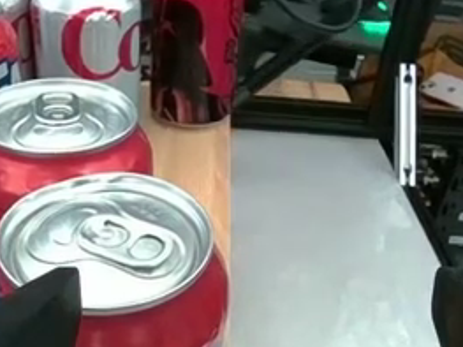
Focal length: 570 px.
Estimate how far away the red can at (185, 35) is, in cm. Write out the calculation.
Real size ≈ 6.1 cm
Opposite edges: (152, 34), (238, 38)
Apparent size = √((238 - 152)² + (38 - 34)²) = 86 px
Depth = focal length × real size / apparent size = 570 × 6.1 / 86 = 40.4 cm
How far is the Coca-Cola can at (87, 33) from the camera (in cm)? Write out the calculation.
Real size ≈ 6.2 cm
Opposite edges: (34, 33), (139, 33)
Apparent size = 139 - 34 = 105 px
Depth = focal length × real size / apparent size = 570 × 6.2 / 105 = 33.7 cm
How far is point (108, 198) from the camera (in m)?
0.152
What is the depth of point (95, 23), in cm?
32.2
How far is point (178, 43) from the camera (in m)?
0.399
